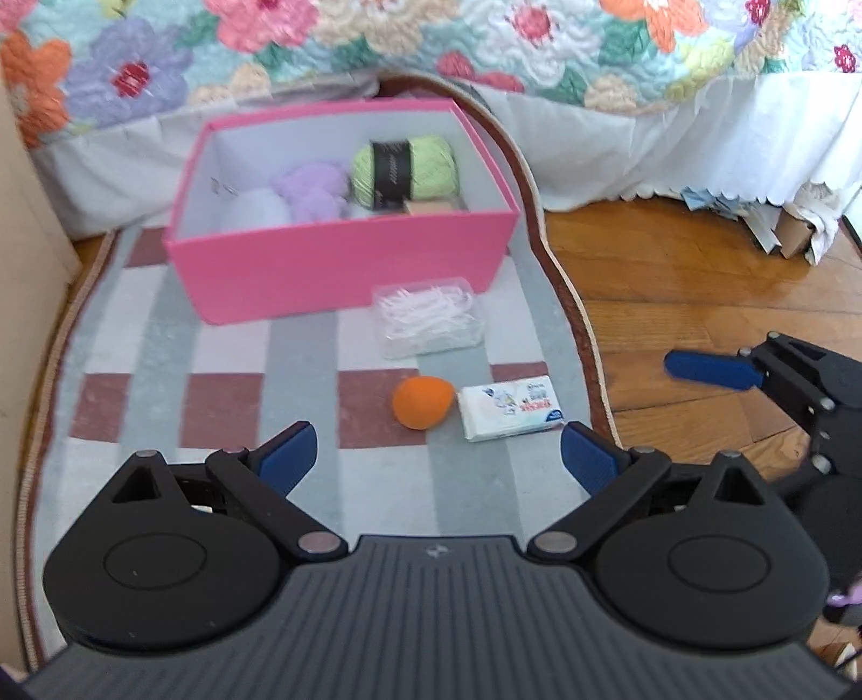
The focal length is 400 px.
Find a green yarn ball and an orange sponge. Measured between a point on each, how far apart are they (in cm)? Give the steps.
Green yarn ball: pixel (435, 171), depth ≈ 40.1 cm
Orange sponge: pixel (420, 399), depth ≈ 29.1 cm
Offset in the image plane ≈ 21.9 cm
Depth offset = 40.1 − 29.1 = 11.0 cm
Distance = √(offset in the image plane² + depth offset²) = √(21.9² + 11.0²) = 24.5 cm
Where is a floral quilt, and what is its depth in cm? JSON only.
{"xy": [585, 64], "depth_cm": 33.6}
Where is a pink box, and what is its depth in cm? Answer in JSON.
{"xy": [243, 263], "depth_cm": 28.3}
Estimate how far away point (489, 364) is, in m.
0.354
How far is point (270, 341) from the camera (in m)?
0.334
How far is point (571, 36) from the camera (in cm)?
31.2
